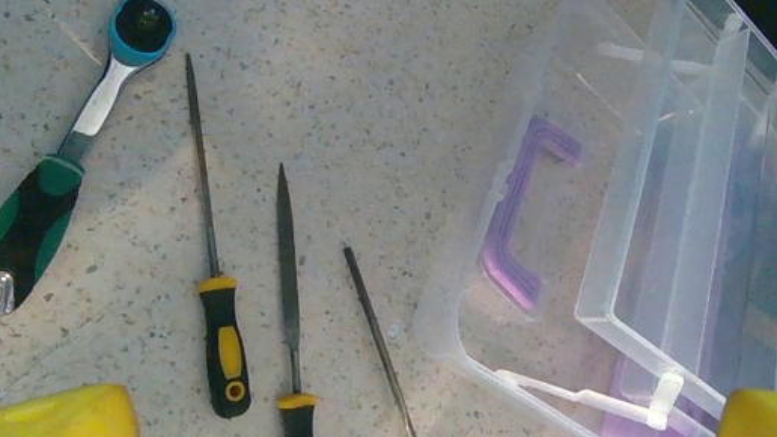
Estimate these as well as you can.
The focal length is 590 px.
Prompt: Looking at this image, which object is farther from the gripper's fingertips: the purple handle at <512, 279> or the screwdriver at <228, 377>?
Response: purple handle

Prompt: Versus the purple handle at <512, 279>, is the green ratchet at <20, 241> further right or further left in the image?
Response: left

Prompt: Seen from the camera, does the purple handle at <512, 279> appear farther or closer than the green ratchet at <20, 241>?
Response: farther

Prompt: quick one: in the image, would the screwdriver at <228, 377> go down or up to get to the green ratchet at <20, 241>?
Response: up

